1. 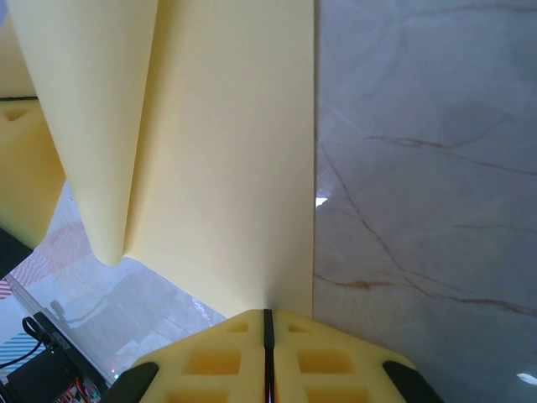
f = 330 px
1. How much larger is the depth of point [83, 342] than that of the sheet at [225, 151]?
27.9cm.
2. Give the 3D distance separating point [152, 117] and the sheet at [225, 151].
2.5cm.
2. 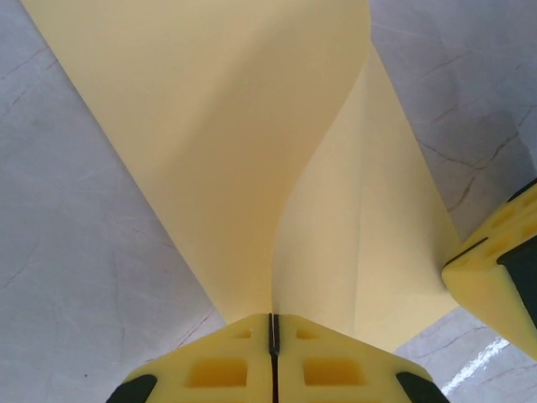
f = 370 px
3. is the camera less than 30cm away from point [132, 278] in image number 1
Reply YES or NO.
YES.
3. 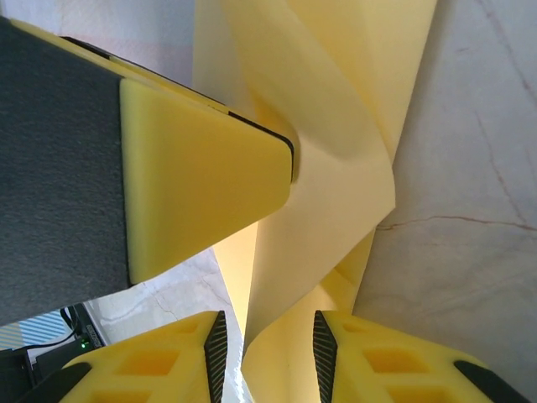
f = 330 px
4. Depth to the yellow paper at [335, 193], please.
8.9cm.
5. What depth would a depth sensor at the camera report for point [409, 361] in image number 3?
6.6cm.
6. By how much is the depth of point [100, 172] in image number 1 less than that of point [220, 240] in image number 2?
3.1cm.
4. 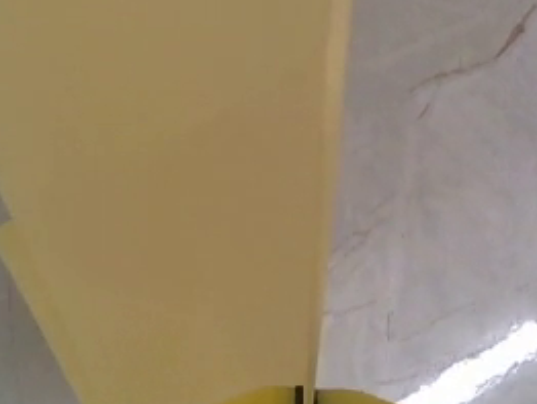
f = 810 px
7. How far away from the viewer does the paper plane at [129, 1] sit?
13.1cm.
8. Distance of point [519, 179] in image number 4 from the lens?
14.7cm.
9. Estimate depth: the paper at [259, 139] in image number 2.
12.4cm.
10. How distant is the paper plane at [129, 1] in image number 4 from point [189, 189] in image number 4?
3.3cm.
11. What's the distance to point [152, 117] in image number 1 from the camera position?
8.6cm.
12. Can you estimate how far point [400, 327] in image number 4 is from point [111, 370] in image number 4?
5.0cm.
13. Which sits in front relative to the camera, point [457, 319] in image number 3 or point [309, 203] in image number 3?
Point [457, 319] in image number 3.
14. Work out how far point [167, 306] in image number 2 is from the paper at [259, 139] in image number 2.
6.4cm.
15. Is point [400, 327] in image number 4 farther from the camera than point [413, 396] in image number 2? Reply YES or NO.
YES.
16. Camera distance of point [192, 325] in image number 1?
13.4cm.
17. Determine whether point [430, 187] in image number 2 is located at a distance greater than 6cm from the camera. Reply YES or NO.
YES.
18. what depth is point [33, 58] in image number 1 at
7.0cm.
